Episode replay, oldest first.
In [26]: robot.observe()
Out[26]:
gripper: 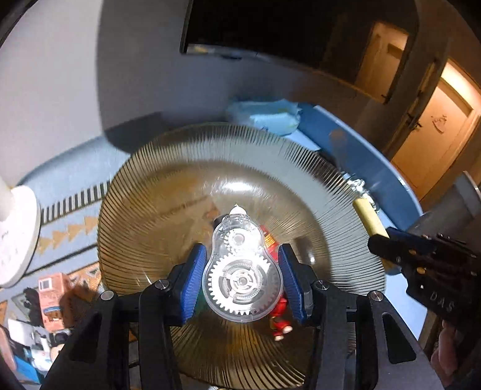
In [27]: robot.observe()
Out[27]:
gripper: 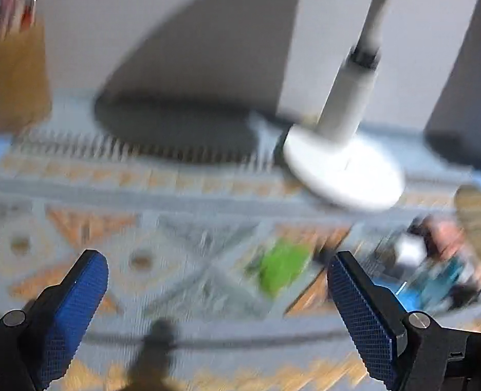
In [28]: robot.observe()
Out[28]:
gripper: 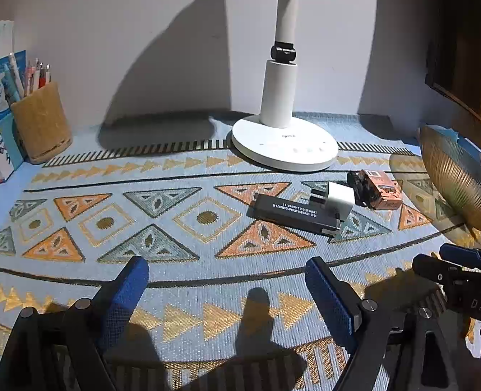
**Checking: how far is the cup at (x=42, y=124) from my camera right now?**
About 0.227 meters

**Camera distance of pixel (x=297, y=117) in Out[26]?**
About 0.372 meters

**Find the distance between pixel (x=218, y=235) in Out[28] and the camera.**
About 0.183 meters

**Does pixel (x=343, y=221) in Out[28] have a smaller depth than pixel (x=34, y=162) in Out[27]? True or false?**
True

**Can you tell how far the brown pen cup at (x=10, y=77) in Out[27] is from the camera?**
About 0.246 meters

